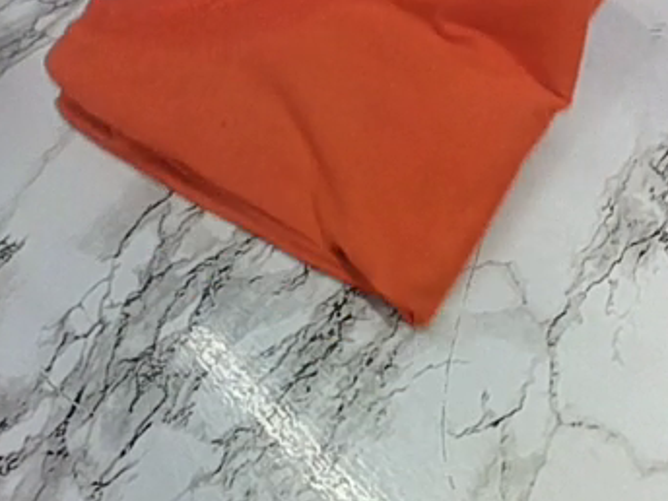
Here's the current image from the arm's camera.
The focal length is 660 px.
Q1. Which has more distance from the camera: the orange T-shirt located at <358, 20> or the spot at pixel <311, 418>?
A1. The orange T-shirt located at <358, 20> is further.

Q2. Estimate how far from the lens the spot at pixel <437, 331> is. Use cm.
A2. It's roughly 23.4cm from the lens.

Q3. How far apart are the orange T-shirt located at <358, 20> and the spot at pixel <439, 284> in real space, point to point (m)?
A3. Roughly 0.114m.

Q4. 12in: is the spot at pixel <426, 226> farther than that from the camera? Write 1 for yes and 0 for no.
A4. 0

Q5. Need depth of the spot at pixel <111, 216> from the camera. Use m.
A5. About 0.264m from the camera.

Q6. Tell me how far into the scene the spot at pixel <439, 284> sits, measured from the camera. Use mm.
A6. The camera is 226mm from the spot at pixel <439, 284>.

